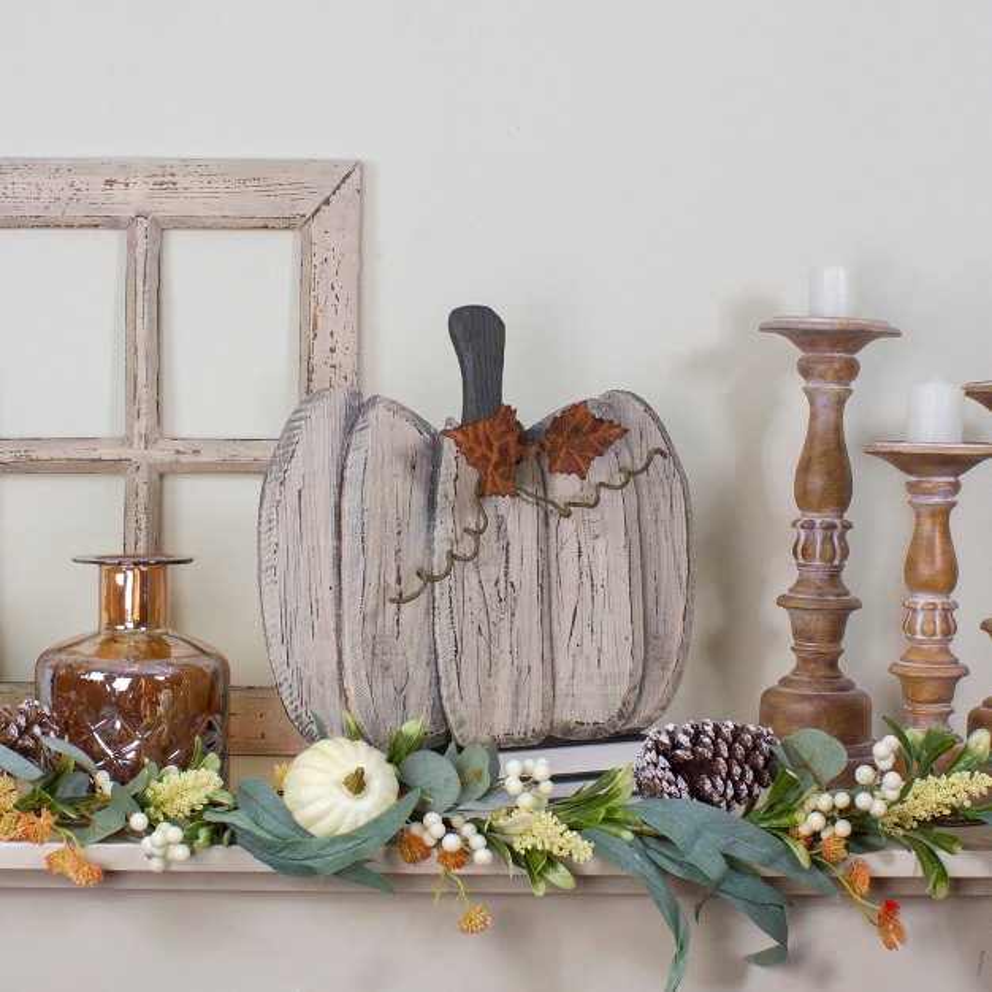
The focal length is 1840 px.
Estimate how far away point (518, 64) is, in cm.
138.3
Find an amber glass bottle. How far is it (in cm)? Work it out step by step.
Pixel: (137, 677)
Edge pixels: (110, 555), (156, 763)
Size in pixels = √((156 - 110)² + (763 - 555)²) = 213 px
Actual size ≈ 13.9 cm
Distance = focal length · actual size / size in pixels = 1840 · 13.9 / 213 = 120.1 cm
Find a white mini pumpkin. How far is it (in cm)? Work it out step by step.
Pixel: (338, 786)
Edge pixels: (284, 801), (395, 770)
Size in pixels = √((395 - 284)² + (801 - 770)²) = 115 px
Actual size ≈ 6.9 cm
Distance = focal length · actual size / size in pixels = 1840 · 6.9 / 115 = 110.4 cm
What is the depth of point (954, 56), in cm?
137.8
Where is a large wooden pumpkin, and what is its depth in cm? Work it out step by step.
Pixel: (490, 609)
Edge pixels: (259, 533), (690, 612)
Size in pixels = √((690 - 259)² + (612 - 533)²) = 438 px
Actual size ≈ 29.1 cm
Distance = focal length · actual size / size in pixels = 1840 · 29.1 / 438 = 122.2 cm
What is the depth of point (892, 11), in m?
1.38
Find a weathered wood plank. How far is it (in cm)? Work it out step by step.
Pixel: (306, 560)
Edge pixels: (303, 731), (309, 398)
Size in pixels = √((309 - 303)² + (731 - 398)²) = 333 px
Actual size ≈ 21.7 cm
Distance = focal length · actual size / size in pixels = 1840 · 21.7 / 333 = 119.9 cm
